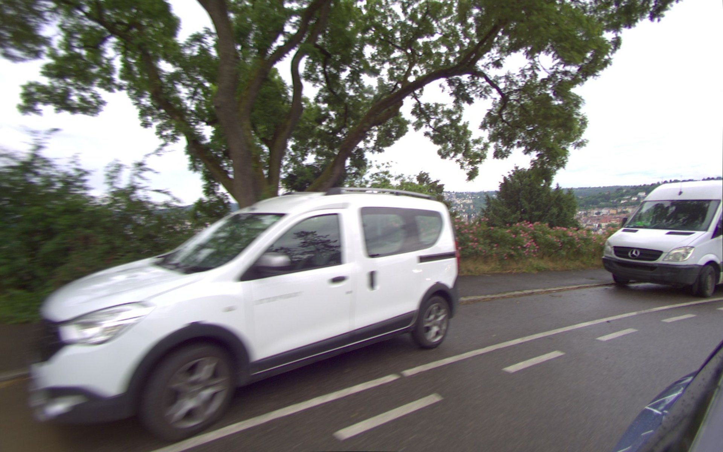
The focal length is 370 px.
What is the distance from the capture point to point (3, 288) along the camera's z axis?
536 cm

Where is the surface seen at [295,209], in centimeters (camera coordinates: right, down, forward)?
(-55, -11, 339)

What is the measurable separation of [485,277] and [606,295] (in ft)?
8.35

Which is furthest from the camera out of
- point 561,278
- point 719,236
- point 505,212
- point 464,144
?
point 505,212

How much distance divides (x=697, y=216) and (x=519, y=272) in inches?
171

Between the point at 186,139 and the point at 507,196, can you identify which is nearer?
the point at 186,139

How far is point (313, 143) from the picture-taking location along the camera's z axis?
16.7 metres

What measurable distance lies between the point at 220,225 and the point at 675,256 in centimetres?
918

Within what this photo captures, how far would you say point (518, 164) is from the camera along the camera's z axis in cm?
2252

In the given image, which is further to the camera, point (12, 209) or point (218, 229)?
point (12, 209)

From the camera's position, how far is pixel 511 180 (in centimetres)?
2220

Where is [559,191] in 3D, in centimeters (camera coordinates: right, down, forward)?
(1163, -164, 2142)

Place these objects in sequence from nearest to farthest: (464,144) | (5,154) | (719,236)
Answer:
1. (5,154)
2. (719,236)
3. (464,144)

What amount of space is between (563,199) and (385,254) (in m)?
20.0

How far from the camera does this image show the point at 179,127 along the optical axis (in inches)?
368

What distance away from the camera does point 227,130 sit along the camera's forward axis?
24.2ft

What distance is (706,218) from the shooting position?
8.37 m

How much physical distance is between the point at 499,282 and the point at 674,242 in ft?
12.0

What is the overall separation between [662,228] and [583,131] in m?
5.61

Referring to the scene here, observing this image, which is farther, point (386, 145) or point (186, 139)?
point (386, 145)

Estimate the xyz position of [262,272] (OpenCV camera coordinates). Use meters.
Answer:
(-1.14, 0.59, 4.54)

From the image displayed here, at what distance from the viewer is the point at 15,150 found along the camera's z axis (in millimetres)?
5115

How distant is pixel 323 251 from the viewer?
3.93 metres
